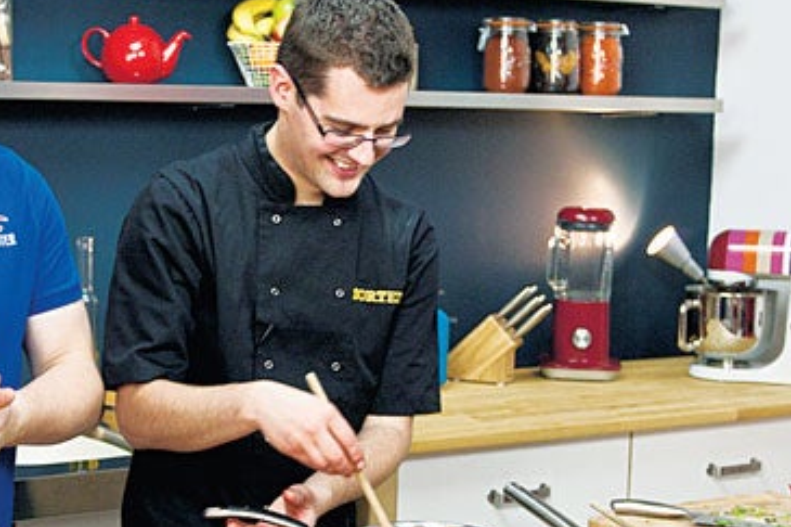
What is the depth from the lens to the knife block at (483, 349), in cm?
426.6
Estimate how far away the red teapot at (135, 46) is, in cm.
377.0
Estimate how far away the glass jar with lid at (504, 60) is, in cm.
434.8
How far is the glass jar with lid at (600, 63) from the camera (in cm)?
446.9
